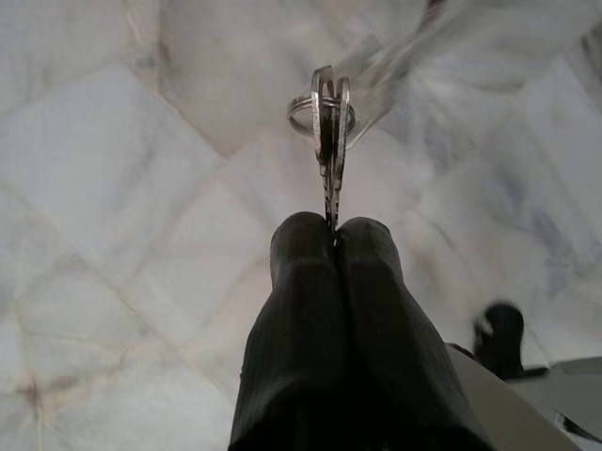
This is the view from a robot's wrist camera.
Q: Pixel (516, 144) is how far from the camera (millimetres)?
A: Looks like 673 mm.
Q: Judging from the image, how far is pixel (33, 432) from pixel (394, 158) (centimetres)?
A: About 76.6 cm apart.
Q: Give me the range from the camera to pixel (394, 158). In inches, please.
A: Around 26.2 in.
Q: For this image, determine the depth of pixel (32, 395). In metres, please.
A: Maybe 0.636 m.
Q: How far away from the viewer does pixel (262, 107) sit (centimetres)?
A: I'd say 66.5 cm.
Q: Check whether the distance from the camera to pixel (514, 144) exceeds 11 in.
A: yes
